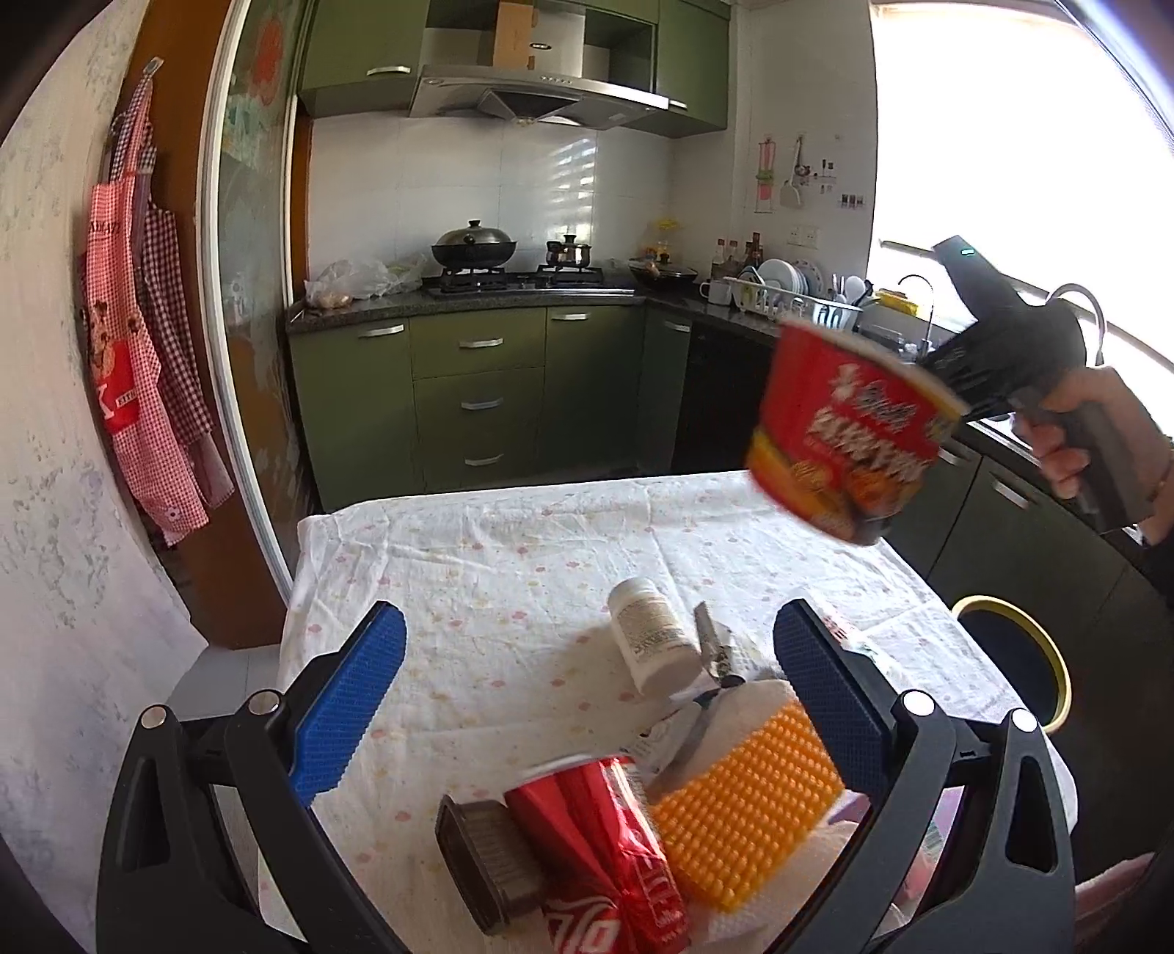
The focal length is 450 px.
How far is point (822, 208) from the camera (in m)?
1.29
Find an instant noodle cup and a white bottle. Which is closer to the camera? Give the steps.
Instant noodle cup: pixel (852, 434), depth ~ 19.1 cm
White bottle: pixel (654, 632), depth ~ 27.6 cm
Comparison: 19.1 < 27.6
Answer: instant noodle cup
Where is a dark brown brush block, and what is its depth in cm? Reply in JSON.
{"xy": [481, 859], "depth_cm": 13.2}
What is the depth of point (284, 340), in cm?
117.0
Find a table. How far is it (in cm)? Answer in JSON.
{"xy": [470, 558], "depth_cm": 38.4}
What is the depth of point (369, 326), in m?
1.23
